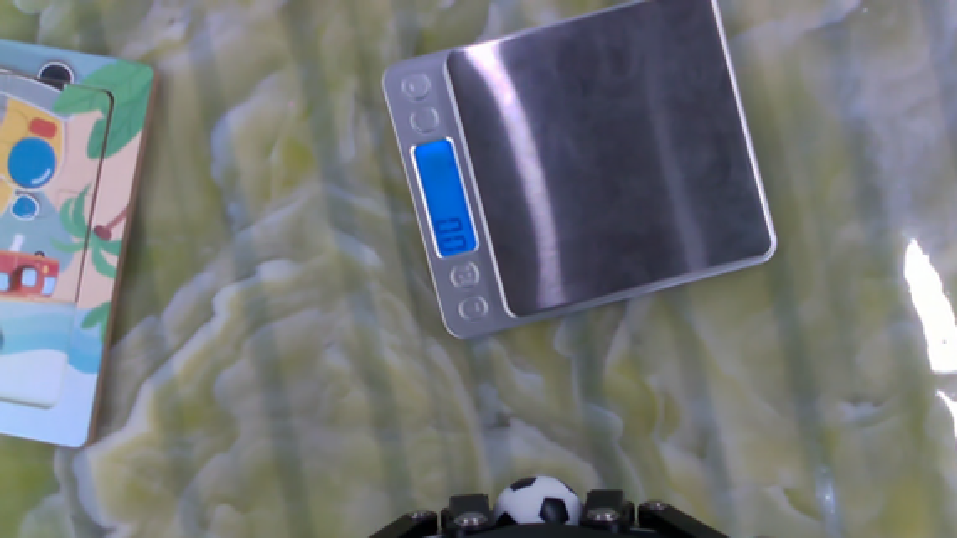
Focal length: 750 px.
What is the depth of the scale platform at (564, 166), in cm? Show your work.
Real span ~ 12.6 cm
Endpoints: (415, 204), (745, 121)
Span in pixels = sqrt((745 - 415)**2 + (204 - 121)**2) = 340 px
Depth = focal length * real span / span in pixels = 750 * 12.6 / 340 = 27.8 cm
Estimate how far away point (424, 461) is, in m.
0.29
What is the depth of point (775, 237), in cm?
28.1
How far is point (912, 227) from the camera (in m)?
0.29
